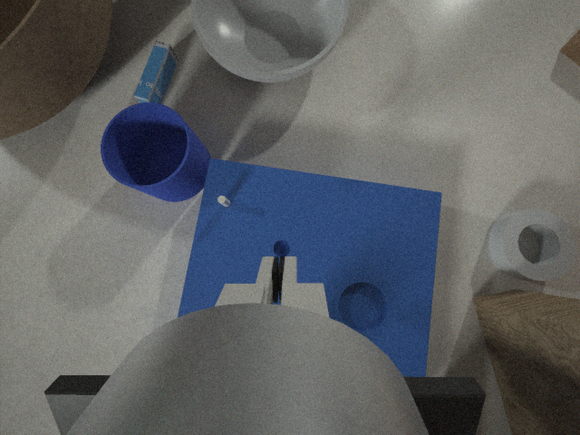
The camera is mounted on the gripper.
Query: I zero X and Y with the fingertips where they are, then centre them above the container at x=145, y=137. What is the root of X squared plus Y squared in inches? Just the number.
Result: 5
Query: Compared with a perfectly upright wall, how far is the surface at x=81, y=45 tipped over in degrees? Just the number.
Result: 16
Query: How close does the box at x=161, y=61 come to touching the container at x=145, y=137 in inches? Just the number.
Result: 1
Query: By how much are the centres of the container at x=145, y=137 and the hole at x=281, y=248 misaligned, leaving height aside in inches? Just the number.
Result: 5
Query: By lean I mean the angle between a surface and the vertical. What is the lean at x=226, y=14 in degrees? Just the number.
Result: 56
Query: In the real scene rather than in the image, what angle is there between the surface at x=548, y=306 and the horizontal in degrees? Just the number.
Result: 90
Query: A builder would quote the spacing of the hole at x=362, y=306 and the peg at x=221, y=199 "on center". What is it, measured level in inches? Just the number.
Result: 5
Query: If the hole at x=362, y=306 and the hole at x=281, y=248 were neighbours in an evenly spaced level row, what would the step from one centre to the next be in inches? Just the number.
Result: 3
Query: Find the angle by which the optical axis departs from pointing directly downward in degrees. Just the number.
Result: 8
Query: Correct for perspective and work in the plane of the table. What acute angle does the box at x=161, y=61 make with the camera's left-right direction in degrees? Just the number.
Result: 73
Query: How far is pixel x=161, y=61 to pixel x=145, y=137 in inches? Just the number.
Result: 3
